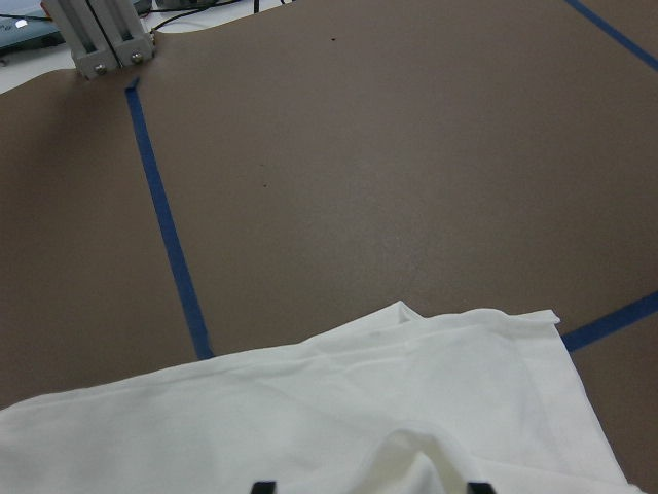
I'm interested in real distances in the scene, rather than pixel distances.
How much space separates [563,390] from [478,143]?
18.3 cm

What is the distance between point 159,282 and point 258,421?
4.53 inches

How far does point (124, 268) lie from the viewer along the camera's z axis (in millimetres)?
315

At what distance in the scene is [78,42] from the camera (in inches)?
15.71

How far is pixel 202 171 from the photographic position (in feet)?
1.174

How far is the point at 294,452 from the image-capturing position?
239mm

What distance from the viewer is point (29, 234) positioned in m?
0.339

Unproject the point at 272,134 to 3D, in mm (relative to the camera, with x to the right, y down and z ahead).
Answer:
(-45, -87, 374)

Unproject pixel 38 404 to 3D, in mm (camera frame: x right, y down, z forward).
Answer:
(-162, 89, 263)

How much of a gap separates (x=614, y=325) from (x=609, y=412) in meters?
0.050

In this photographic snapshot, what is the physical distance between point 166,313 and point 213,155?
0.435 ft

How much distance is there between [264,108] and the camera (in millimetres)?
391

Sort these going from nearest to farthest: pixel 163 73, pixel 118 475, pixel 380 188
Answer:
pixel 118 475 < pixel 380 188 < pixel 163 73

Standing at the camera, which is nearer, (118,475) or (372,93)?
(118,475)

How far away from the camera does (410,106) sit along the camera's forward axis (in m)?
0.378

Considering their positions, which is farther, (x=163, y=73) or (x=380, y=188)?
(x=163, y=73)

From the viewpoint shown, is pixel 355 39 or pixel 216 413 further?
pixel 355 39

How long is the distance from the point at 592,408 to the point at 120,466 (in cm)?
24.2

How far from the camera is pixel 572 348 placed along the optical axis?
259 mm

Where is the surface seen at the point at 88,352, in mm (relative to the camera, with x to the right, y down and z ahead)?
(-144, 64, 283)

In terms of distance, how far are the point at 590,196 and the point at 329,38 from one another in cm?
26.3

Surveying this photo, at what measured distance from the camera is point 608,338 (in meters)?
0.260

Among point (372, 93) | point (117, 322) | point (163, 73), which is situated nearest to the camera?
point (117, 322)
